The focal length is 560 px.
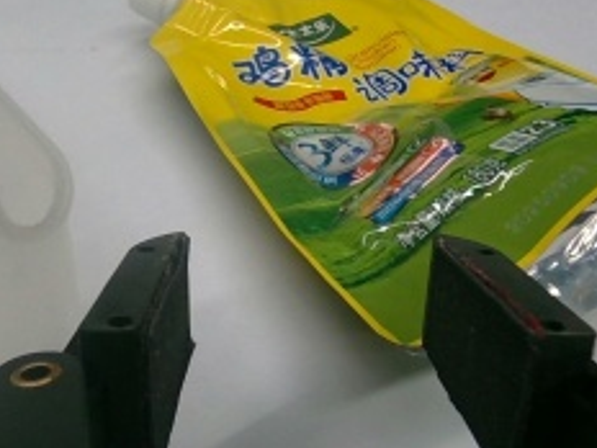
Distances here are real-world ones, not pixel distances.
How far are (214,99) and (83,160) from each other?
1.88 inches

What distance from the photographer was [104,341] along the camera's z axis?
0.224 ft

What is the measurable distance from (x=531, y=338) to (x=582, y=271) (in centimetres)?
7.5

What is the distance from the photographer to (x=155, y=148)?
18.7cm

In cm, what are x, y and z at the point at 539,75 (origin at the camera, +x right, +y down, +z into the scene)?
(7.7, -4.7, 18.7)

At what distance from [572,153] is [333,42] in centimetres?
13.1

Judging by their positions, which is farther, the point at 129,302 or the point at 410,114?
the point at 410,114

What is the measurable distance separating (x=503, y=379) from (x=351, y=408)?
0.057 m

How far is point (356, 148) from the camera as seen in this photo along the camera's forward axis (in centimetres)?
18.0

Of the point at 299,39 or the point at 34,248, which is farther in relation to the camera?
the point at 299,39

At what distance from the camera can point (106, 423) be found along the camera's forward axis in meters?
0.071

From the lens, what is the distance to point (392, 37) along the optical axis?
239 mm

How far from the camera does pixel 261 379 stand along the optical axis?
0.130 meters

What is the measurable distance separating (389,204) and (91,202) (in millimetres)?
89

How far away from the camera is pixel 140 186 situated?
0.174 meters

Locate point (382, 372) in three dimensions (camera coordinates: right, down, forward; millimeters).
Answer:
(20, 36, 135)

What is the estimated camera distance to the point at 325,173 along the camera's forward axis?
171mm

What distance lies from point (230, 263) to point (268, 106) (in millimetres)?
66

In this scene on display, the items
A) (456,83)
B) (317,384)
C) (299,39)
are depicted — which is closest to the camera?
(317,384)

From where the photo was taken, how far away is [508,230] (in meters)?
0.129

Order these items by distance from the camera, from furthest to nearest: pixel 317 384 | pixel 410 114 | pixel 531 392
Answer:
pixel 410 114 → pixel 317 384 → pixel 531 392

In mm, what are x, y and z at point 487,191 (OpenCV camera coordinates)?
(44, -7, 136)
